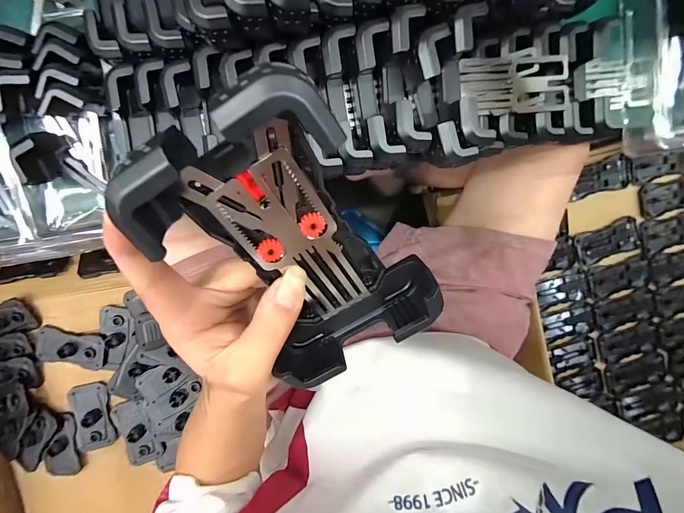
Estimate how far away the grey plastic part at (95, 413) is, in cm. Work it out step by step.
Opposite edges: (85, 384), (98, 449)
True span ≈ 11.0 cm
Apparent span = √((98 − 85)² + (449 − 384)²) = 66 px
Focal length ≈ 340 px
Distance = focal length × true span / apparent span = 340 × 11.0 / 66 = 56.7 cm
